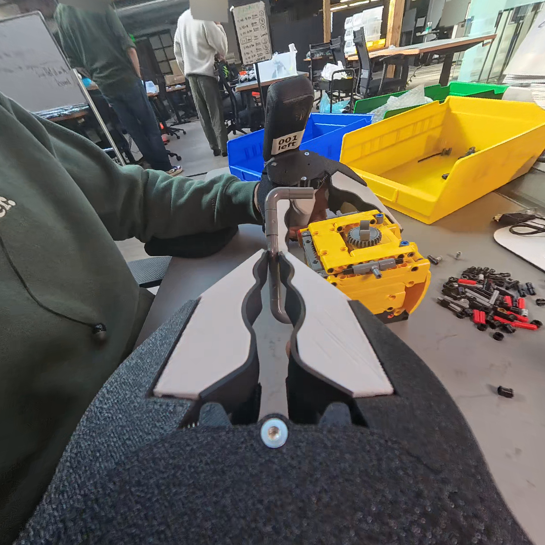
In terms of distance to the camera, which is greater: the green sleeve at x=113, y=200 or the grey bent tube at x=272, y=212? Use a full sentence.
Depth comparison of the green sleeve at x=113, y=200 and the grey bent tube at x=272, y=212: the farther is the green sleeve.
Tell me: pixel x=47, y=459 or pixel x=505, y=110, which is nearer the camera? Use a full sentence.
From the camera's viewpoint, the closer of pixel x=47, y=459 and pixel x=505, y=110 is pixel x=47, y=459.
So how far away from us is pixel x=323, y=408 in this picture in cm? Use a full sentence.
The scene depth at pixel x=323, y=408 is 7.2 cm.
How far away does pixel x=99, y=426 sit from the point where this was shot in cm? Use a full sentence.
The distance from the camera to pixel x=99, y=426 is 5.7 cm.
What distance is pixel x=197, y=225 from the camera at in cm? Use a full sentence.
The z-distance from the camera to pixel x=197, y=225 is 41.9 cm.
